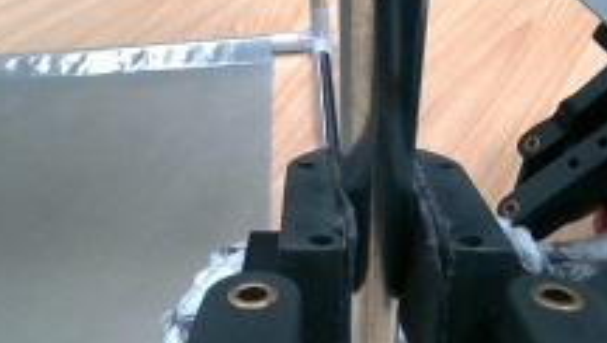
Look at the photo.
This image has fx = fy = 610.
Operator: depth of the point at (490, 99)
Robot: 31.5 cm
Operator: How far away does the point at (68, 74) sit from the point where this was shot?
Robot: 35.6 cm
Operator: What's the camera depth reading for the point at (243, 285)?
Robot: 7.4 cm
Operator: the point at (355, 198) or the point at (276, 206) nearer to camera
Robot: The point at (355, 198)
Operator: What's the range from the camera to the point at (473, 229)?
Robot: 8.2 cm
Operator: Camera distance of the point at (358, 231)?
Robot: 9.3 cm
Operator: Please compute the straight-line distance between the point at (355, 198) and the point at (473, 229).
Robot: 1.8 cm
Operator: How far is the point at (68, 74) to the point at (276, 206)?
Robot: 17.3 cm
